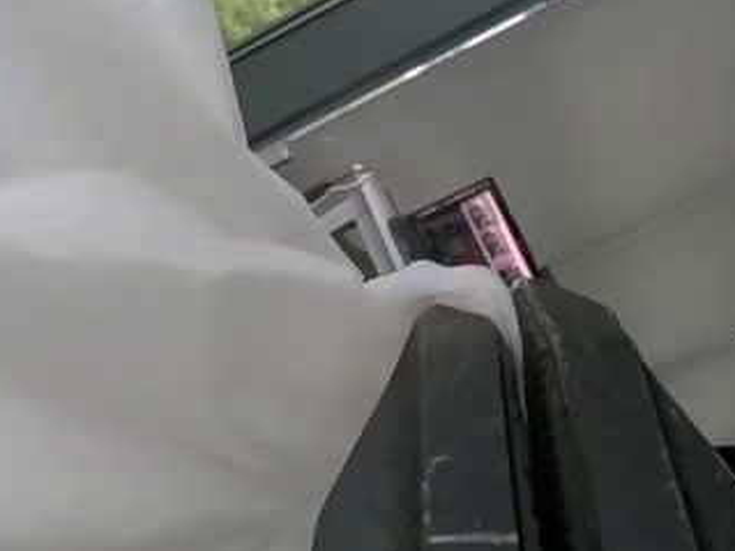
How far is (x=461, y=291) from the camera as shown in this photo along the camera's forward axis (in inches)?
3.68

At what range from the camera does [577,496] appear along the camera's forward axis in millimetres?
66

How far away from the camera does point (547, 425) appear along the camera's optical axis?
2.92 inches

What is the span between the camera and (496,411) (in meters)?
0.074

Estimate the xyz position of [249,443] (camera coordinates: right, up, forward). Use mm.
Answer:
(-12, -18, 98)

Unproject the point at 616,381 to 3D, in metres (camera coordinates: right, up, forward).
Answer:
(0.021, -0.009, 0.075)

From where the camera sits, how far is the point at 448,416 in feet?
0.240

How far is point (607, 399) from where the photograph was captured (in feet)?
0.240

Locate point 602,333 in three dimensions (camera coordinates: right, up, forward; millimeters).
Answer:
(21, -5, 82)

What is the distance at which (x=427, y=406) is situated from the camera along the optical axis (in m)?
0.075

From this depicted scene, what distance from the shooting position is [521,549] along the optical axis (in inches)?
2.50

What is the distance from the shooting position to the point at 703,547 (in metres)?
0.062
